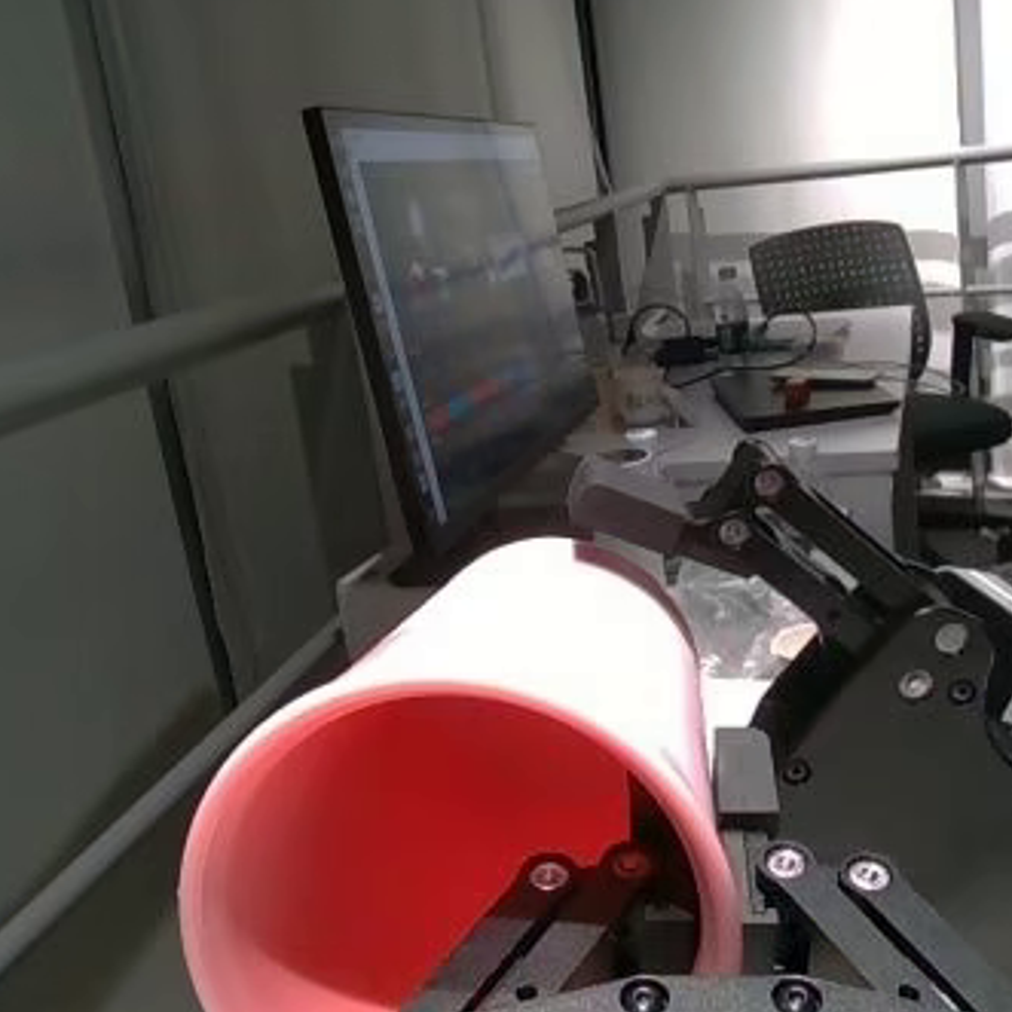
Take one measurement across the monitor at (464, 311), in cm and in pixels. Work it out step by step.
Actual size: about 35.2 cm
Opposite edges: (417, 118), (506, 484)
Apparent size = sqrt((506 - 417)^2 + (484 - 118)^2) = 377 px
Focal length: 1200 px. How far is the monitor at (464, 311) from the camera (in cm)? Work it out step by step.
Depth = focal length * actual size / apparent size = 1200 * 35.2 / 377 = 112.0 cm
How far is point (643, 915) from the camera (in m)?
0.14
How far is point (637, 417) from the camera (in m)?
1.66
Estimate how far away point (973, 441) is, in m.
2.75
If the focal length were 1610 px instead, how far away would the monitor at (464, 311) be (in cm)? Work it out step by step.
Depth = focal length * actual size / apparent size = 1610 * 35.2 / 377 = 150.3 cm
